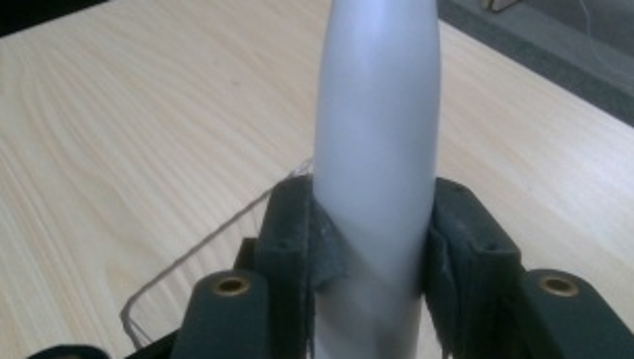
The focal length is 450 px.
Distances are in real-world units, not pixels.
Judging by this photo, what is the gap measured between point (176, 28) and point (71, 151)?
0.518ft

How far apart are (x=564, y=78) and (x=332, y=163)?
153.8cm

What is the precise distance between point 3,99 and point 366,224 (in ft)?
1.240

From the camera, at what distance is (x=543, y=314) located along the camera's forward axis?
0.061 metres

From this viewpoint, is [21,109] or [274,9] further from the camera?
[274,9]

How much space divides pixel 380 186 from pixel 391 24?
0.028 metres

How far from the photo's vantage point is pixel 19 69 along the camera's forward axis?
1.239ft

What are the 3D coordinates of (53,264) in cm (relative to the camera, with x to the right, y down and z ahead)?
(-15.4, 4.9, 26.6)

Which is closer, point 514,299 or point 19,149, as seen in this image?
point 514,299

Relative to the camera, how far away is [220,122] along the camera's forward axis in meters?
0.341

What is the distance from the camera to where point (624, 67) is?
4.641 feet

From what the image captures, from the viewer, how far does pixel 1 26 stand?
47.5cm

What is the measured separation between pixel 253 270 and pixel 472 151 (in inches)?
11.04

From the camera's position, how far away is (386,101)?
0.079m

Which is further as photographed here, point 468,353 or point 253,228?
point 253,228

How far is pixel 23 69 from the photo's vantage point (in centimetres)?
37.8

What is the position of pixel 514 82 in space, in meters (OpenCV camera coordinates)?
(0.164, -0.080, 0.372)

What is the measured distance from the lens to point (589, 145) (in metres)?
0.328

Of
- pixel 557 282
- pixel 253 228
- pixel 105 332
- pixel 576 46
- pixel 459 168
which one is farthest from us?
pixel 576 46

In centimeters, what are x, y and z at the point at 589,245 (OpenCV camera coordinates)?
(16.8, 4.1, 27.5)

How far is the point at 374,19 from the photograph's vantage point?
0.078 meters

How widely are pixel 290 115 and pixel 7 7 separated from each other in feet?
1.150

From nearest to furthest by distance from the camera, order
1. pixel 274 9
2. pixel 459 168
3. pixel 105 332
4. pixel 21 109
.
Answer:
pixel 105 332 → pixel 459 168 → pixel 21 109 → pixel 274 9
